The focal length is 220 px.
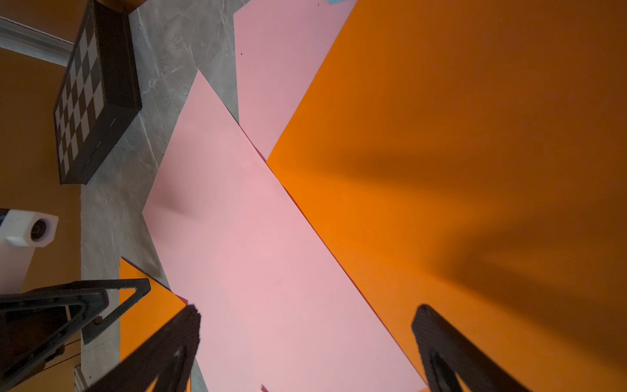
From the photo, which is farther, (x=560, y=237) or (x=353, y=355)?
(x=353, y=355)

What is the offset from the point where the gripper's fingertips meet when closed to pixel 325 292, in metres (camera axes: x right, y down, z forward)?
(0.012, 0.014, 0.057)

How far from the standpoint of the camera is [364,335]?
137 millimetres

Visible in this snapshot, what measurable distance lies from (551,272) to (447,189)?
4.9cm

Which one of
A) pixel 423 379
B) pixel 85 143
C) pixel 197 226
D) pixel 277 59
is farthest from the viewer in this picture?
pixel 85 143

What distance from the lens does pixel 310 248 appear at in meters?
0.16

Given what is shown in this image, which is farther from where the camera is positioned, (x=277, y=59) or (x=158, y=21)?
(x=158, y=21)

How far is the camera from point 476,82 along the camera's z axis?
0.342 feet

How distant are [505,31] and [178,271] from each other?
0.33 meters

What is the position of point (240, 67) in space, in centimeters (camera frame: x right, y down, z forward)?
(-5.9, -10.3, 19.5)

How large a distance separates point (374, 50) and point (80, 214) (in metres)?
0.72

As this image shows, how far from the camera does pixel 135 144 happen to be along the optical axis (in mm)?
325

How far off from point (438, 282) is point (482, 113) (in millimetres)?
80

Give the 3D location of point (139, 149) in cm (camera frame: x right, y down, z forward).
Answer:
(-24.0, -5.7, 31.6)

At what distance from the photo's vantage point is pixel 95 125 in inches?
12.32

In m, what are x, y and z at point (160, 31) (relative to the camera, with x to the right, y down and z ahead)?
(-0.183, -0.187, 0.275)

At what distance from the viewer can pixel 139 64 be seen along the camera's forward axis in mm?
310

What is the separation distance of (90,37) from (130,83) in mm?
89

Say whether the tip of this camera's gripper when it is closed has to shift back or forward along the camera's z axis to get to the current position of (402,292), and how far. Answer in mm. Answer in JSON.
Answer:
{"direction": "forward", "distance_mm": 29}

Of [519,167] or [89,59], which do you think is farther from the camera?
[89,59]

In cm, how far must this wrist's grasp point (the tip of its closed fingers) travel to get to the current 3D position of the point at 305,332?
8.1

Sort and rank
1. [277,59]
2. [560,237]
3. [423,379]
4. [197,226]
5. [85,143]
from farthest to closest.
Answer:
1. [85,143]
2. [197,226]
3. [277,59]
4. [423,379]
5. [560,237]

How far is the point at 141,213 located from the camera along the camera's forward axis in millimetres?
317

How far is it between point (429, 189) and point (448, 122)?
0.03m

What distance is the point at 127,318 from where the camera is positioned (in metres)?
0.35

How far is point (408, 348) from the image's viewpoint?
12.3 cm

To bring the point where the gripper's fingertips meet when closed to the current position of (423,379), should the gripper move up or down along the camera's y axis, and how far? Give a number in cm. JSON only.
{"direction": "down", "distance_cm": 4.4}
